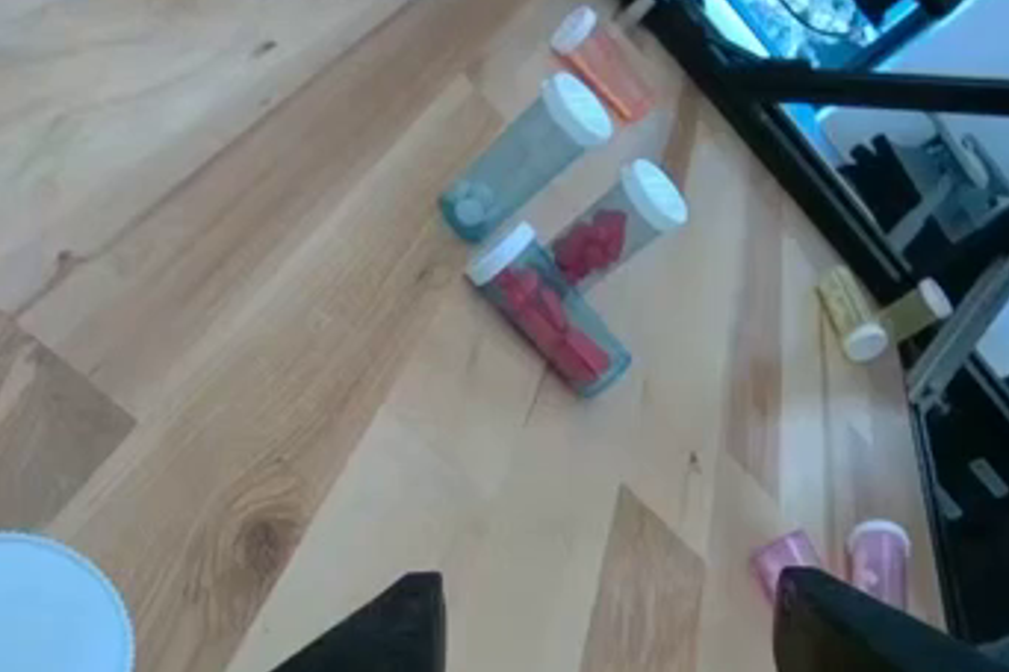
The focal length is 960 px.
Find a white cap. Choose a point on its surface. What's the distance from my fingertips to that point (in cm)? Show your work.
Where the fingertips would meet: at (611, 616), depth ~ 11.0 cm
White cap: at (576, 110), depth ~ 30.5 cm
Ahead = object depth - fingertip depth = 30.5 - 11.0 = 19.5 cm
Right of the fingertips ~ 0.7 cm
Down from the fingertips ~ -12.8 cm
Total distance = sqrt(ahead**2 + right**2 + down**2) = sqrt(19.5**2 + 0.7**2 + (-12.8)**2) = 23.3 cm
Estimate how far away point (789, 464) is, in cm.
45.1
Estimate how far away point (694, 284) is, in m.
0.482
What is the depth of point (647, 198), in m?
0.315
